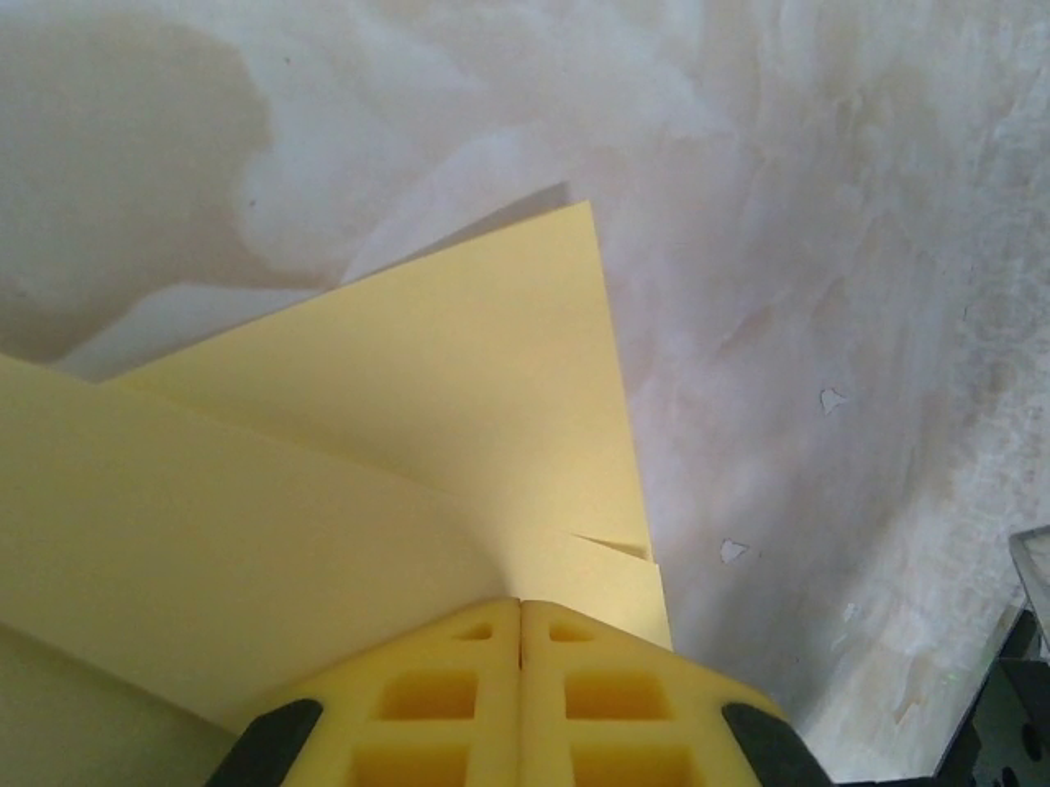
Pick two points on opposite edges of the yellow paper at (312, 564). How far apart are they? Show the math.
Actual size ≈ 2.5 cm
Edges: (272, 687), (346, 461)
Size in pixels = √((346 − 272)² + (687 − 461)²) = 238 px
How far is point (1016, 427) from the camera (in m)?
0.32
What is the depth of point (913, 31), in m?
0.17
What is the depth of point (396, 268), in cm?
7.4
